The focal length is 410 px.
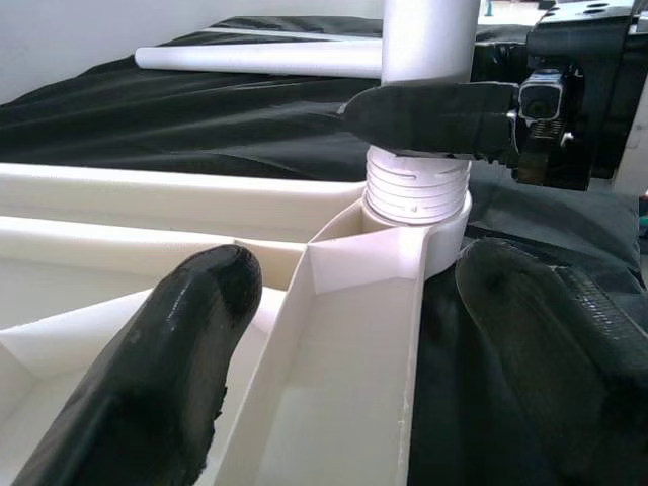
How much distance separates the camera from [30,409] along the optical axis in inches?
6.44

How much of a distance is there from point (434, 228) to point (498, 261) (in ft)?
0.338

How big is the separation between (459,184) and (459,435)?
0.104 m

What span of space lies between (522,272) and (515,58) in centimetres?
10.7

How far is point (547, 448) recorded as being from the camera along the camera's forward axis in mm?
69

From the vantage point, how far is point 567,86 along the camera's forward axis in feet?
0.409

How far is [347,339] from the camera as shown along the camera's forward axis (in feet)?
0.556

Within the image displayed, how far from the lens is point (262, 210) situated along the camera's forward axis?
219mm

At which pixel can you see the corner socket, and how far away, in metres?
(447, 246), 0.200 metres

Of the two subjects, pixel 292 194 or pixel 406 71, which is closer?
pixel 406 71

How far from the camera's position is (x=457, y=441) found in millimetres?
160

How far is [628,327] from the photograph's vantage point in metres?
0.062

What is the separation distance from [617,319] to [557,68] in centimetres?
9.4

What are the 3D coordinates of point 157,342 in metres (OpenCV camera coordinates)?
(-0.026, 0.015, 0.061)

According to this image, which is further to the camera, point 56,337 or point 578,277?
point 56,337

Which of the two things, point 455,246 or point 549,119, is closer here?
point 549,119

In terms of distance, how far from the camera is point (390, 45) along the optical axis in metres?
0.151

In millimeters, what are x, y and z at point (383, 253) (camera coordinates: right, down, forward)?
(24, 5, 187)
